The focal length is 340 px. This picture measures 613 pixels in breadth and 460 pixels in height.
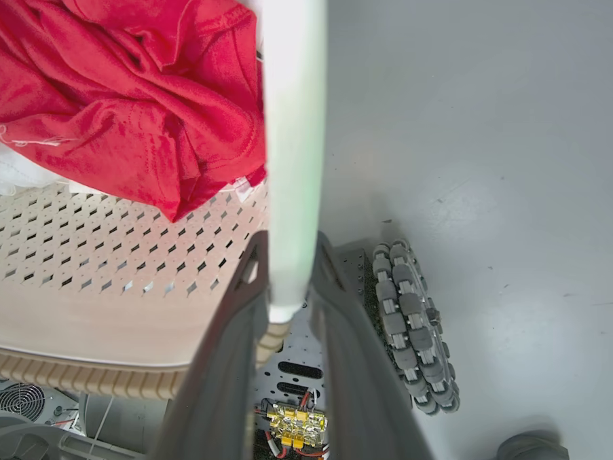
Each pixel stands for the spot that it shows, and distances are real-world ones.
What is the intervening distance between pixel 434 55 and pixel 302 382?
414 mm

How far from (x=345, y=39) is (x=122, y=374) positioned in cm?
37.1

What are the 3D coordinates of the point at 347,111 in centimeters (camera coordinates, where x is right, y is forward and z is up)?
(4.8, 40.0, 14.2)

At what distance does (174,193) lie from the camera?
0.636 ft

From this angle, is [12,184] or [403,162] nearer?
[12,184]

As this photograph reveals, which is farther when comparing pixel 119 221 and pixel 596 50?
pixel 596 50

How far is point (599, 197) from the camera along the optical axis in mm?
411

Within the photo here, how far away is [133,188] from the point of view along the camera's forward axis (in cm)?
18.9

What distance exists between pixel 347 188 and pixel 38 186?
335mm

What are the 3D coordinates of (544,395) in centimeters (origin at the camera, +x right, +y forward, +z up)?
(40.3, 58.7, -28.1)

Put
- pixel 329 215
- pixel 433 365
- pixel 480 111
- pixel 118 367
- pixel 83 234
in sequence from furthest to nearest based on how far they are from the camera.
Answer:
pixel 329 215 > pixel 480 111 > pixel 433 365 > pixel 83 234 > pixel 118 367

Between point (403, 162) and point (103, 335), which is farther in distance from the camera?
point (403, 162)

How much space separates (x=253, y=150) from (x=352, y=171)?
0.261 metres

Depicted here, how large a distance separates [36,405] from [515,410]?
0.928 m

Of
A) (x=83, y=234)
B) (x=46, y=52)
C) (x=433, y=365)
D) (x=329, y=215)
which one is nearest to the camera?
(x=46, y=52)

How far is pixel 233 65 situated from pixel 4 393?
0.838 meters

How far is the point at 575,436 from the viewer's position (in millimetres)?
631

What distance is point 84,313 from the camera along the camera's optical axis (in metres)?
0.158

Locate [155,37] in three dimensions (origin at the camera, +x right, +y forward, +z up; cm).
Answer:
(-7.3, 15.5, 9.4)

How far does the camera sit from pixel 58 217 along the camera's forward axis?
0.205 m

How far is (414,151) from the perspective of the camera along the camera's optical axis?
1.354 feet

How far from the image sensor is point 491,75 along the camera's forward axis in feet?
1.184

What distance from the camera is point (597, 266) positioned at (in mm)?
457
